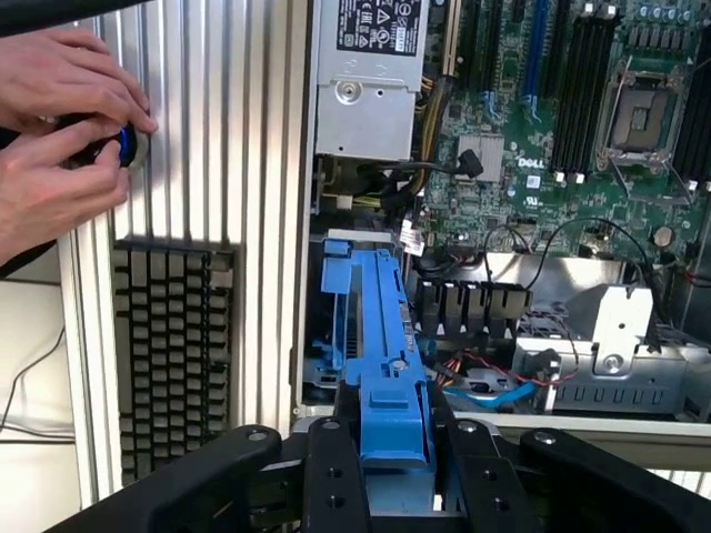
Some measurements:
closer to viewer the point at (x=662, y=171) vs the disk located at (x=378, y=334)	disk located at (x=378, y=334)
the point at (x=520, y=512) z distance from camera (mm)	74
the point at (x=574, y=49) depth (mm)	410
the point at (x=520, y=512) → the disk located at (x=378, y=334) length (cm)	9.2
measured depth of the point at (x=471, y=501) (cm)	7.7
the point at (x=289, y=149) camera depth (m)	0.450
